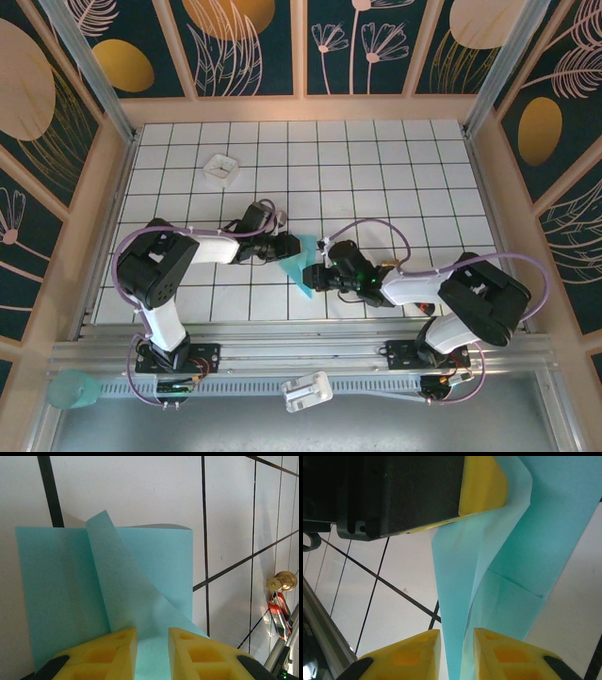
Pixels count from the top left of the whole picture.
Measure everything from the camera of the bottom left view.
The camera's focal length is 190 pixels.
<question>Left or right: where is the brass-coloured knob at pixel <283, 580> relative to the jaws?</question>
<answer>right</answer>
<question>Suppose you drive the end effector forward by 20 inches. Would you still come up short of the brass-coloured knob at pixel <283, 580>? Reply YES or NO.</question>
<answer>NO</answer>
